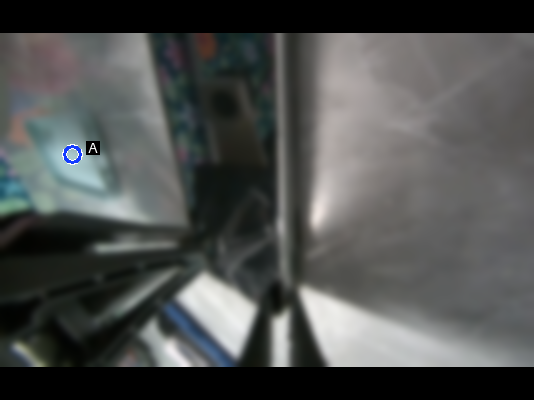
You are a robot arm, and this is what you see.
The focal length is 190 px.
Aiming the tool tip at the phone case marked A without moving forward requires 21 centimetres to the left and 4 centimetres up.
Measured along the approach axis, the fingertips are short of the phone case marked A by 13 centimetres.
